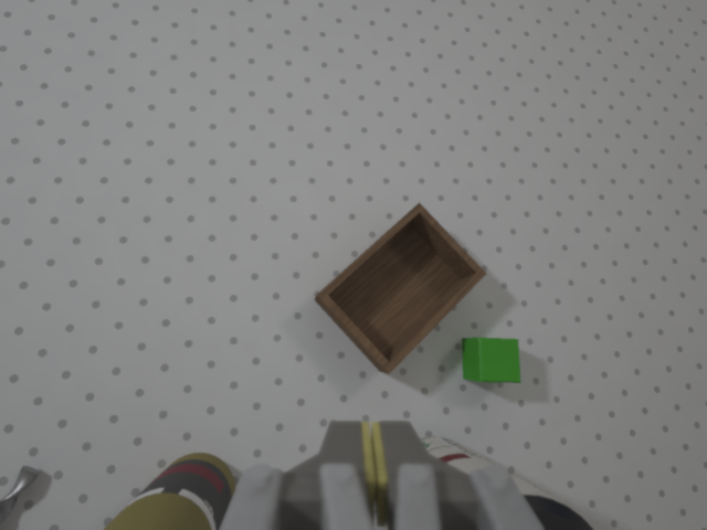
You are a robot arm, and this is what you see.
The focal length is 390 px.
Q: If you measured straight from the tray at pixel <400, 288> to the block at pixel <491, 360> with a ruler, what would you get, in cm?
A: about 7.4 centimeters
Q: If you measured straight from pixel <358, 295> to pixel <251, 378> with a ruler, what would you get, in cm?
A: about 8.7 centimeters
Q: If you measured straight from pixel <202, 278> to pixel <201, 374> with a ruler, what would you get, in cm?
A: about 6.1 centimeters
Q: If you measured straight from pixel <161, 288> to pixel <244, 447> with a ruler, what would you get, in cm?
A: about 11.3 centimeters
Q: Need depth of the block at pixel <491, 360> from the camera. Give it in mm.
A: about 243 millimeters
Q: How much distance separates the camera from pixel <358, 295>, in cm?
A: about 26.3 centimeters
